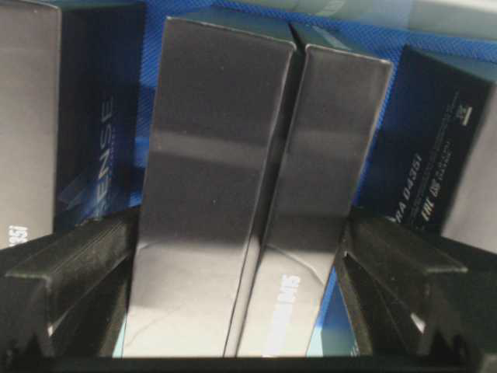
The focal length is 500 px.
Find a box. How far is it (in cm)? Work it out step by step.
Position in the image: (257, 194)
Opposite edges: (143, 186), (260, 202)
Size in the image = √((260 - 143)² + (202 - 186)²) = 118 px
Physical size ≈ 3.0 cm
Depth = focal length · physical size / size in the image = 500 · 3.0 / 118 = 12.7 cm
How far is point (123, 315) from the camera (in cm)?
14.0
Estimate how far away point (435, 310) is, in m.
0.094
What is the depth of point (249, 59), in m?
0.116
